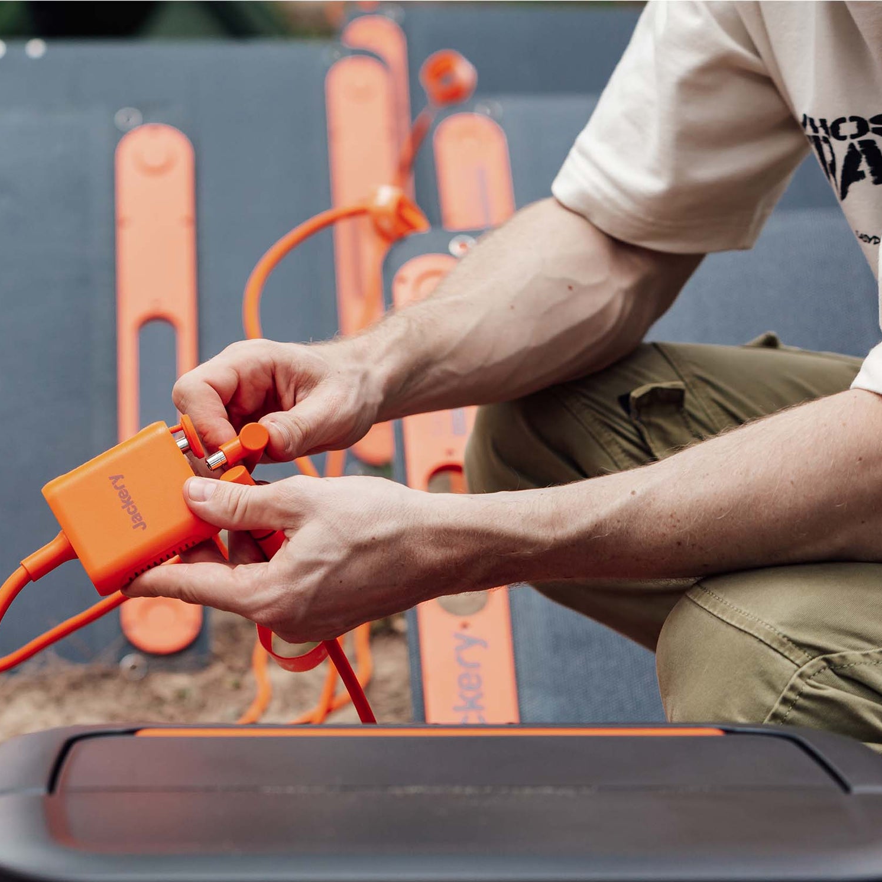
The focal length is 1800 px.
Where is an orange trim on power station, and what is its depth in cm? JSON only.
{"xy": [425, 733], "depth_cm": 92.1}
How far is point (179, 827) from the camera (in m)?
0.847
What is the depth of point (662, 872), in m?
0.828
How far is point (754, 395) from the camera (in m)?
1.361
